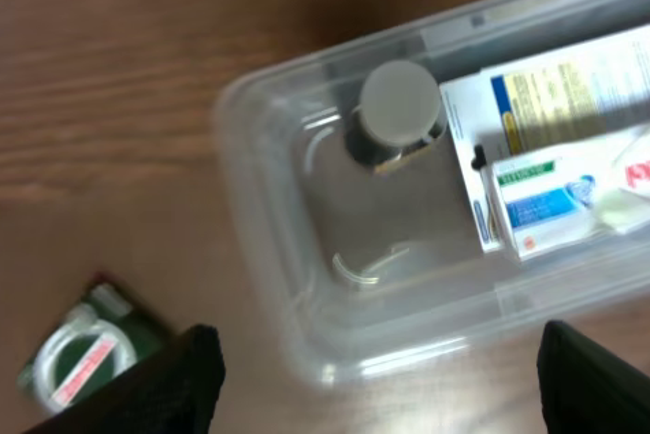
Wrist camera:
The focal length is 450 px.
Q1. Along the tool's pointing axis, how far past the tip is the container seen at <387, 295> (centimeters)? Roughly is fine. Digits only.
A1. 15

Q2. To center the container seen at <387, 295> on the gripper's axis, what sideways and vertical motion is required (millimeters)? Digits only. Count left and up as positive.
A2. (-13, -112)

